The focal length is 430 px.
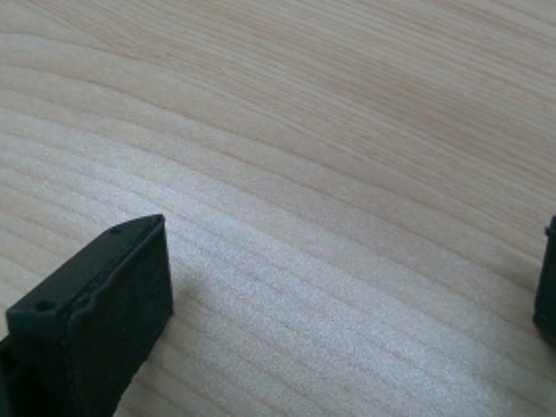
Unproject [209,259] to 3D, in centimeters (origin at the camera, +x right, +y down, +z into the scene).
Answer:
(-1.7, 1.3, 11.2)

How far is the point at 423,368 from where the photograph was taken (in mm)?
96

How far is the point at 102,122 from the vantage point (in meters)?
0.134

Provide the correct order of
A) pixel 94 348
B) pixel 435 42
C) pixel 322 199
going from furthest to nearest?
1. pixel 435 42
2. pixel 322 199
3. pixel 94 348

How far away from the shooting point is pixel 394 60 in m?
0.135

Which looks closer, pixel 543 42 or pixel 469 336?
pixel 469 336

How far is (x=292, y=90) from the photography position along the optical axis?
0.133 meters

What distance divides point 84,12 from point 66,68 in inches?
1.01

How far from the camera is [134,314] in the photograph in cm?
7.5

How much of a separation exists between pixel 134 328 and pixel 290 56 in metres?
0.098

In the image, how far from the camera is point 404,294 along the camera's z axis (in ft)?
0.338

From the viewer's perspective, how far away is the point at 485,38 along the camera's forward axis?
136mm

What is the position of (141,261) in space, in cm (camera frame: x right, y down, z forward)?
(-2.3, 0.9, 7.7)

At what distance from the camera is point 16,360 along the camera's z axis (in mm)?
60

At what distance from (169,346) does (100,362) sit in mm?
40

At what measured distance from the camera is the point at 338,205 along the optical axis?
0.377 feet

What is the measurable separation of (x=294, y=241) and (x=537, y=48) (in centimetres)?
10.2

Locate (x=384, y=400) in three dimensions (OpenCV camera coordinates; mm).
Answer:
(24, 42, 94)

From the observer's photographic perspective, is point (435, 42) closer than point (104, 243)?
No

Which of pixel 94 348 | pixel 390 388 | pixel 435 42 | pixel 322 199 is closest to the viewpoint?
pixel 94 348

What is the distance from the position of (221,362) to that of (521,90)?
0.116 m

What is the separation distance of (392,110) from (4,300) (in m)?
0.115

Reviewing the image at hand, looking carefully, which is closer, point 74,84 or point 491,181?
point 491,181
